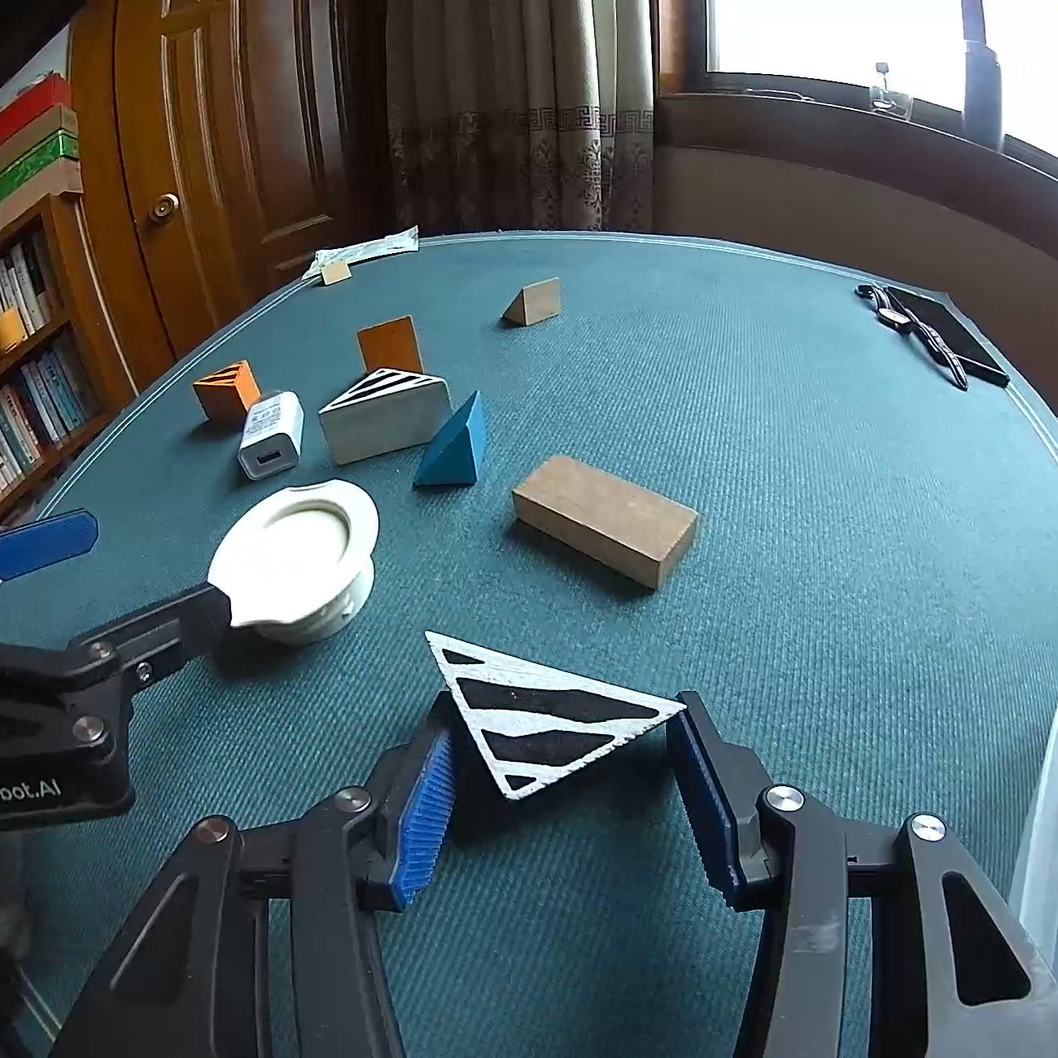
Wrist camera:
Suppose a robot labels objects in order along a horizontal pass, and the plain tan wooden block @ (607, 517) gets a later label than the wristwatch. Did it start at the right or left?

right

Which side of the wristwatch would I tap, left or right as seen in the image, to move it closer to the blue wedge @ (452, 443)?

right

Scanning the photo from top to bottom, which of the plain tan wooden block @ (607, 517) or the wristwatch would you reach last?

the plain tan wooden block

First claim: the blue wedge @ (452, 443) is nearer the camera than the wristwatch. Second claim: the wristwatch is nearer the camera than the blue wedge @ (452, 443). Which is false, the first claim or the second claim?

the second claim

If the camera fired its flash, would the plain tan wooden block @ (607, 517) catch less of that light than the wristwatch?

no

